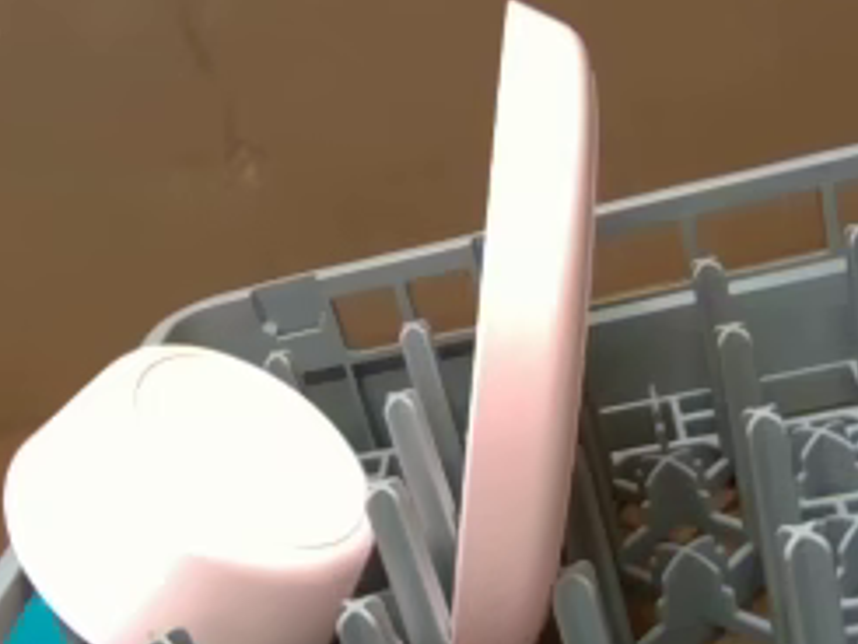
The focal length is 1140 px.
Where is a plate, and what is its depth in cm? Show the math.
Pixel: (530, 341)
Endpoints: (479, 341), (583, 350)
Apparent span = √((583 − 479)² + (350 − 341)²) = 104 px
True span ≈ 2.2 cm
Depth = focal length × true span ÷ apparent span = 1140 × 2.2 ÷ 104 = 24.1 cm
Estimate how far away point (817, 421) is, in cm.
43.4
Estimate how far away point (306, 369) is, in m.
0.487
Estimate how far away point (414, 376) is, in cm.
41.2
